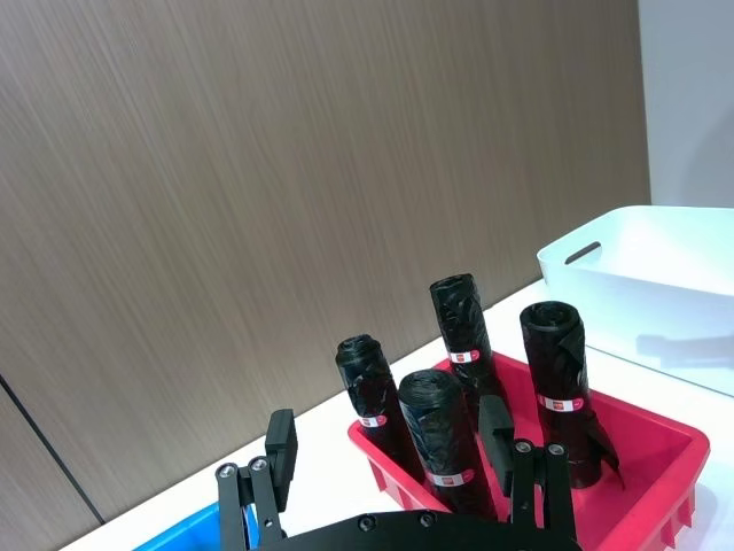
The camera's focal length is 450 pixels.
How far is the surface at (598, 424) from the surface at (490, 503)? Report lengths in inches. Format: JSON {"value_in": 4.3}
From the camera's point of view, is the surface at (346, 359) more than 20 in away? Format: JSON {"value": false}
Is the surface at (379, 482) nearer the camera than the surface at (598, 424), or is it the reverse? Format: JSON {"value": "surface at (598, 424)"}
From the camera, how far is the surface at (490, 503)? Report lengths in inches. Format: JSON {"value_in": 12.9}
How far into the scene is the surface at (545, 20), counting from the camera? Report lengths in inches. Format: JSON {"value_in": 25.8}
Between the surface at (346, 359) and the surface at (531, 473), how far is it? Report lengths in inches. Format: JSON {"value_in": 9.7}
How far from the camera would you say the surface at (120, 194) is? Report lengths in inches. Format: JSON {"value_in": 18.1}
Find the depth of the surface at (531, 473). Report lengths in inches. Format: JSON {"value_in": 5.7}
